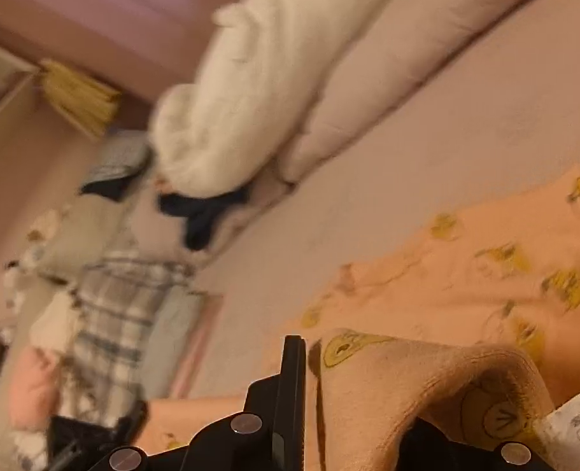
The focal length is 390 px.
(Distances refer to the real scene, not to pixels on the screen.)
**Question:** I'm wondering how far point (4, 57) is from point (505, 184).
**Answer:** 177.4 cm

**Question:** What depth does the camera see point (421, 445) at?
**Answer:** 6.9 cm

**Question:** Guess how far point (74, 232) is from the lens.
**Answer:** 115.4 cm

